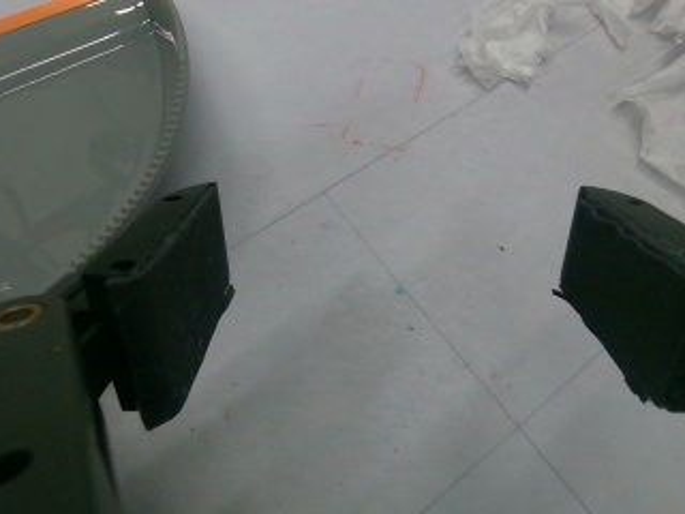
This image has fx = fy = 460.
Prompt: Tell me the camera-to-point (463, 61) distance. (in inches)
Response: 7.0

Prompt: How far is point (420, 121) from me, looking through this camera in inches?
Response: 6.5

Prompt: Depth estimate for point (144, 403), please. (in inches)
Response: 3.1

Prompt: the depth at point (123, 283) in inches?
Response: 2.8

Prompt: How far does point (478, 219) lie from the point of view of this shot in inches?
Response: 5.9

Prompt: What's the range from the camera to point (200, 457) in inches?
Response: 4.7

